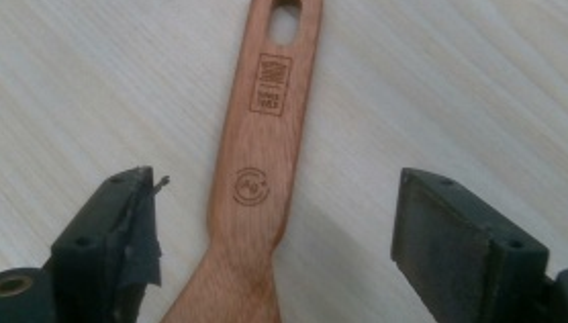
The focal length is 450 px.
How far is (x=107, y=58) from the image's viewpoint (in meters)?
0.155

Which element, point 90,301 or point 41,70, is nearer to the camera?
point 90,301

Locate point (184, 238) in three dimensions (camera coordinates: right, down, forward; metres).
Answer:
(-0.033, 0.025, 0.144)

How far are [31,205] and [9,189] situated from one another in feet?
0.034

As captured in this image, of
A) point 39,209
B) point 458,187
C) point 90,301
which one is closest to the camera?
point 90,301

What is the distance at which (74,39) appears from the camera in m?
0.155

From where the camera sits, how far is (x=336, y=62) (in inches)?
6.20

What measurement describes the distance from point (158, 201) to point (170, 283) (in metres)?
0.027

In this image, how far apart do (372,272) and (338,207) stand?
0.076 feet

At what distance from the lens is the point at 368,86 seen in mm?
156

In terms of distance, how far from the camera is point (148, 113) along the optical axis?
0.151 m

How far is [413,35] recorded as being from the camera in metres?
0.160

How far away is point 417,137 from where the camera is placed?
0.503 ft

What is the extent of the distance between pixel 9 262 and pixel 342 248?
111 millimetres

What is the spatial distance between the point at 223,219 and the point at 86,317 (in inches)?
2.90

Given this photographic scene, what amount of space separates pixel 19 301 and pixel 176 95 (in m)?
0.105

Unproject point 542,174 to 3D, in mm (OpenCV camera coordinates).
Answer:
(83, 4, 153)

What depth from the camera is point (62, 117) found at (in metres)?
0.150

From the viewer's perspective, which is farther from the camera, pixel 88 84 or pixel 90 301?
pixel 88 84

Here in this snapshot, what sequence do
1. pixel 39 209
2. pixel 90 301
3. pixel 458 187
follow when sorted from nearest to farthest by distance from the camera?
pixel 90 301, pixel 458 187, pixel 39 209

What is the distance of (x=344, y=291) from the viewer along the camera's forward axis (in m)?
0.143

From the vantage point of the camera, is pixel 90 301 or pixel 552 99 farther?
pixel 552 99

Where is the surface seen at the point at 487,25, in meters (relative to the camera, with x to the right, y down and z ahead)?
(0.070, -0.047, 0.162)
